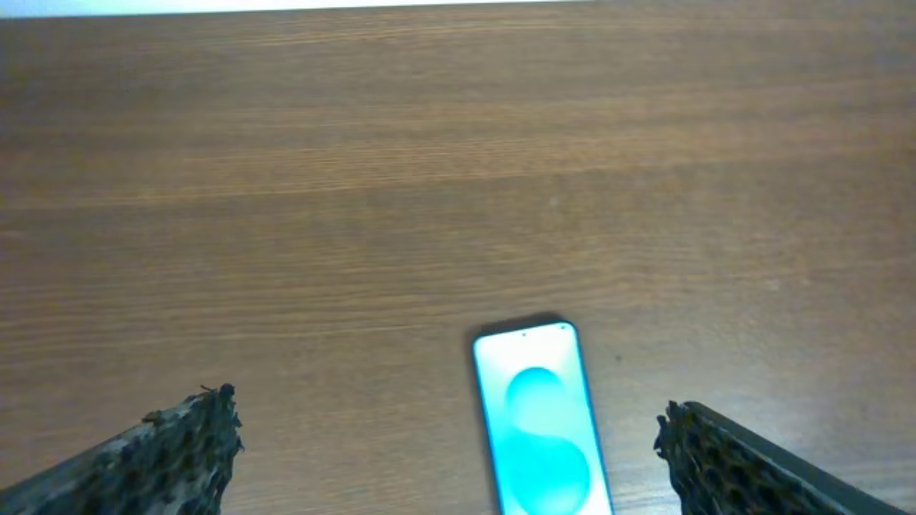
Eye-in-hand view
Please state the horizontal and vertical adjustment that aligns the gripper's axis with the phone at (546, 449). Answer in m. It's 0.060 m right and 0.184 m down in the gripper's frame.
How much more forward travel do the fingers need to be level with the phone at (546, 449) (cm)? Approximately 15.6 cm.
